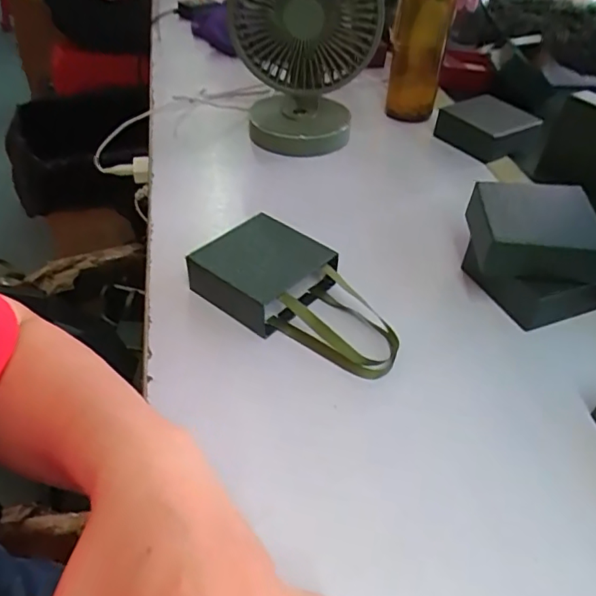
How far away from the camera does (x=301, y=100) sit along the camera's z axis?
0.633 m

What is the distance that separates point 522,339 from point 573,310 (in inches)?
1.93

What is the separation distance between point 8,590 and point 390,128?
2.101 ft

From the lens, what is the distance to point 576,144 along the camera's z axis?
652 mm

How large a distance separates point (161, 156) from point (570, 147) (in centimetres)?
49.6

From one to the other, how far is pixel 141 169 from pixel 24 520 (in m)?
0.410

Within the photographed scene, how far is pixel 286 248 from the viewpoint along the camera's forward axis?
0.453 meters

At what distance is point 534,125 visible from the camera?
658 millimetres

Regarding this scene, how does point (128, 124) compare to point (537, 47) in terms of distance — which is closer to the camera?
point (128, 124)

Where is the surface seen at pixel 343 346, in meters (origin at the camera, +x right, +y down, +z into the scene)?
(0.033, 0.036, 0.393)

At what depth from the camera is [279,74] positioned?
2.092ft

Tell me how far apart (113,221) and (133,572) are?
1204mm

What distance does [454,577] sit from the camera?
1.549ft

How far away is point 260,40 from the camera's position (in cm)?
61.4

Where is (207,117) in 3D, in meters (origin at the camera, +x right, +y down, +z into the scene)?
(-0.112, -0.224, 0.664)

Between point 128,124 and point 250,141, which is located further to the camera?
point 128,124

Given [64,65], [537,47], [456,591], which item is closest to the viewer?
[456,591]

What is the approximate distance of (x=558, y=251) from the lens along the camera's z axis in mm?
410

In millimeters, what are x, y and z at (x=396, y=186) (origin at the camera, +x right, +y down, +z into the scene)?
(115, -131, 628)

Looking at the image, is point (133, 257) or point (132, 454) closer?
point (132, 454)

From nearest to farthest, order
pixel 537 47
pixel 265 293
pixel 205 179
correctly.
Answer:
pixel 265 293 → pixel 205 179 → pixel 537 47

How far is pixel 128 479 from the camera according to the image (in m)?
0.231

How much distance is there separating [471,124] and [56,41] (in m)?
1.226
